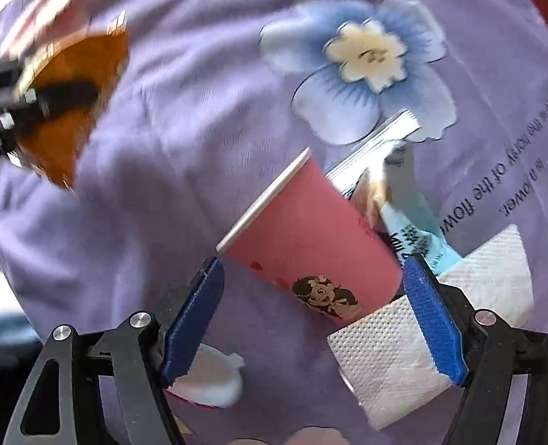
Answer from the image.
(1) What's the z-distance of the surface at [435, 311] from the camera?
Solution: Roughly 8 centimetres.
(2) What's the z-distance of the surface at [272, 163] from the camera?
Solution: Maybe 20 centimetres.
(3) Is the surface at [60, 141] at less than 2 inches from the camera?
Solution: no
